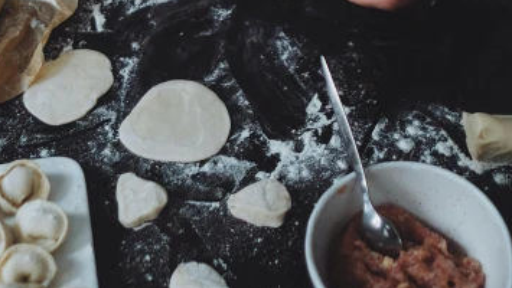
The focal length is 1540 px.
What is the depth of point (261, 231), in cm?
109.2
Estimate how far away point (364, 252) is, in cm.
103.4
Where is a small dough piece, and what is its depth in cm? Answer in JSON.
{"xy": [176, 123], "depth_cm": 114.8}
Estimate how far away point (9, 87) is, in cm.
118.5
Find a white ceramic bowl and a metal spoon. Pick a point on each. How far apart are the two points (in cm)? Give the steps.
White ceramic bowl: at (434, 212), depth ≈ 106.2 cm
Metal spoon: at (369, 215), depth ≈ 104.9 cm
Gap across the image ≈ 4.7 cm
Depth gap = 106.2 - 104.9 = 1.3 cm
Straight-line distance = √(gap across the image² + depth gap²) = √(4.7² + 1.3²) = 4.9 cm
